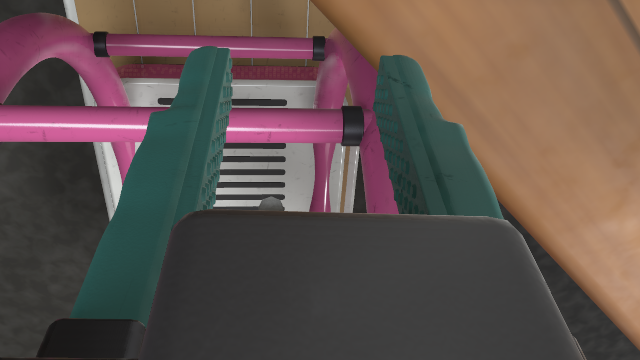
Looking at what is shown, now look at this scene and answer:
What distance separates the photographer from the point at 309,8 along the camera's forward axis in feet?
3.11

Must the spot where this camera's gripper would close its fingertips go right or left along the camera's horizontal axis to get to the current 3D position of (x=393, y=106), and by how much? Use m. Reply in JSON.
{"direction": "right", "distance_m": 0.022}

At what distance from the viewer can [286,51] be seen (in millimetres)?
763

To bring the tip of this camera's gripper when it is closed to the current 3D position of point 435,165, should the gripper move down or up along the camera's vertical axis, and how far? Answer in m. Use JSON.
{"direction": "down", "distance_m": 0.026}

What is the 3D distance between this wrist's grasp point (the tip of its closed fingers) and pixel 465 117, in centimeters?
17.1

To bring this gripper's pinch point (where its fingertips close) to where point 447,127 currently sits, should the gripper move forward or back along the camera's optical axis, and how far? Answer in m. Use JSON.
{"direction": "back", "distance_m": 0.036}

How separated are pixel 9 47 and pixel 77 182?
904mm

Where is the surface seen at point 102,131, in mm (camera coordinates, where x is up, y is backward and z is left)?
(37, -444, 165)

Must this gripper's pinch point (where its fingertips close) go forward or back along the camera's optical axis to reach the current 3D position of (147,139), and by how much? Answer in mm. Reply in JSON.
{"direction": "back", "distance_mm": 48}

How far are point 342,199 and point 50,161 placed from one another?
673 millimetres

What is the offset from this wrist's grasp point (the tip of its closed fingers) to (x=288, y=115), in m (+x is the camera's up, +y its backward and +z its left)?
(0.022, -0.290, 0.020)

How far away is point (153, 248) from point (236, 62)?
93.4 centimetres

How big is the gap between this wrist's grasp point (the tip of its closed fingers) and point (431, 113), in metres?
0.04

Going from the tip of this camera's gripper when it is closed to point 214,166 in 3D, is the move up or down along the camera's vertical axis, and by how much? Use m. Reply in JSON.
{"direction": "down", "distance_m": 0.026}

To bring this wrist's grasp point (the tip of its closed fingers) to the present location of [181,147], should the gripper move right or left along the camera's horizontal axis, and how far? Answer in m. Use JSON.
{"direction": "left", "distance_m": 0.023}

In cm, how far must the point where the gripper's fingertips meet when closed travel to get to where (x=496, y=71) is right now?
16.6

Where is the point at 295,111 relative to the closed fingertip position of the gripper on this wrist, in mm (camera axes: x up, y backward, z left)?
(25, -293, 15)

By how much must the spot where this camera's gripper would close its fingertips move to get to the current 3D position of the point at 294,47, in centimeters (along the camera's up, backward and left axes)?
(14.4, -59.6, 2.9)

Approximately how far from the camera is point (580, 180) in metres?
0.34

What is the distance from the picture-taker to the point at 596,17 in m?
0.28
